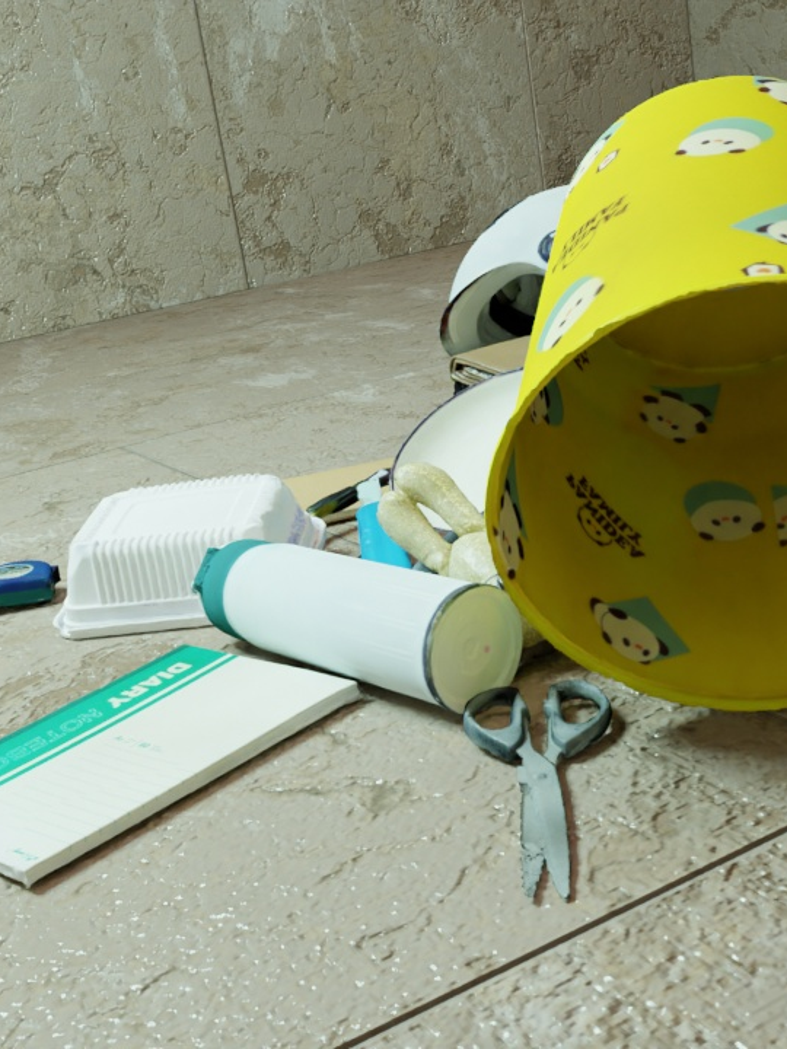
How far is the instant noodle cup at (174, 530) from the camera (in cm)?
91.6
